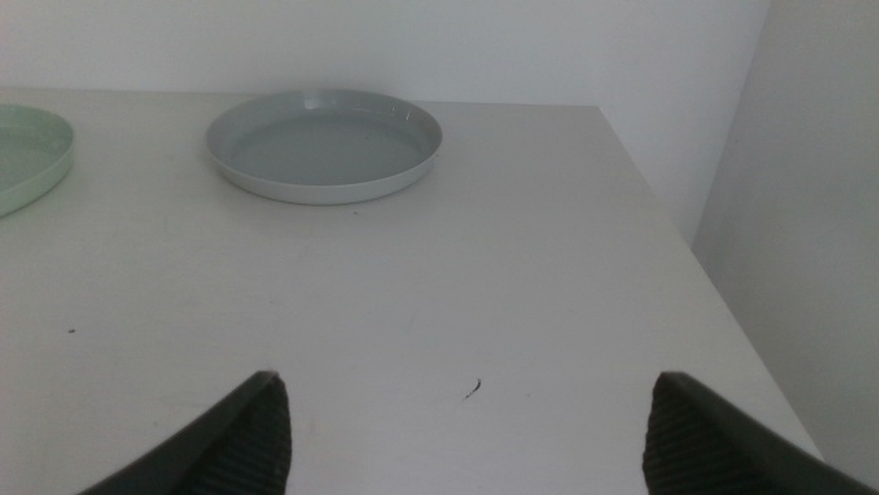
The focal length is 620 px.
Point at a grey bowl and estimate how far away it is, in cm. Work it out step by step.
Location: (316, 146)
Edge pixels: (208, 147), (438, 147)
Span in pixels = 438 - 208 = 230 px
Actual span ~ 18.1 cm
Distance from the camera = focal length * actual span / span in pixels = 620 * 18.1 / 230 = 48.8 cm
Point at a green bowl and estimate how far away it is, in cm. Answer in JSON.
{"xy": [35, 131], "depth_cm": 51.7}
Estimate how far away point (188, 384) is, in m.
0.306
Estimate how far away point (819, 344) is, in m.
0.511
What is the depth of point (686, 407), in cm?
10.2
